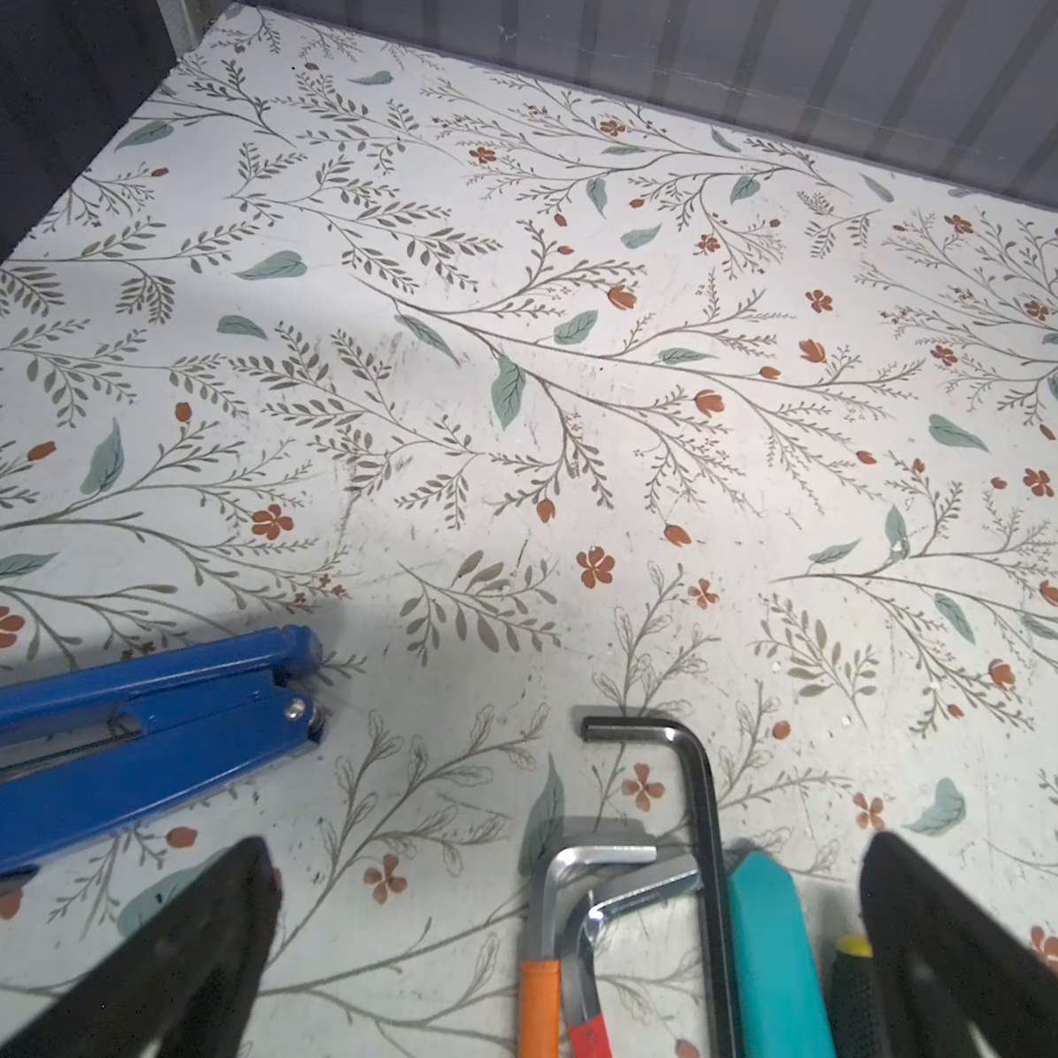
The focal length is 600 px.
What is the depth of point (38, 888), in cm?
17.2
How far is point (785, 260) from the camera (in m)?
0.35
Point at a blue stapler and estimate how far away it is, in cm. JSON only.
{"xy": [21, 765], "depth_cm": 16.3}
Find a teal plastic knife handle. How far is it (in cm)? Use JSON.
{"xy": [786, 1023], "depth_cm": 17.3}
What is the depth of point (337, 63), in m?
0.38
